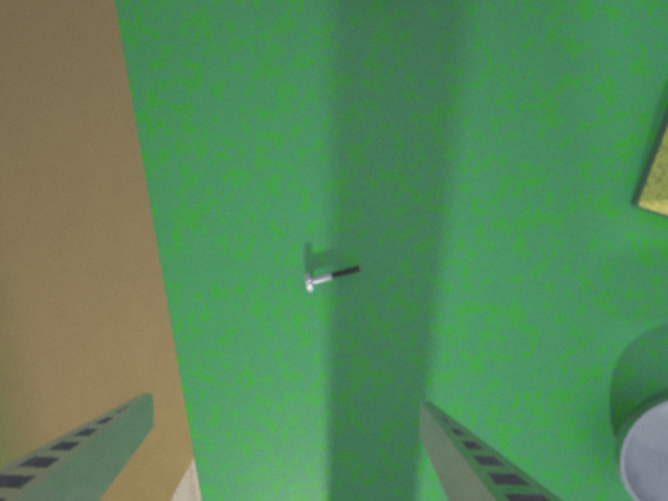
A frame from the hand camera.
Do I correct left or right to get aligned with the bolt? -> With respect to the fingers, the bolt is located on the right.
sideways and vertical correction to aim the gripper at pixel (280, 250)? -> The planar move that aligns the end effector with pixel (280, 250) is 1.8 cm to the left and 5.0 cm up.
In this image, is pixel (162, 487) less than 70 cm from the tips of the fingers? -> yes
What's the remaining forward stroke to the bolt? -> Moving straight along its axis, the tool tip reaches the level of the bolt after 15.0 cm.
How far above or below the gripper's pointing line is the bolt in the wrist camera image? -> Viewed through the wrist-mounted camera, the bolt is displaced vertically from the gripper's boresight by 3.1 cm up.
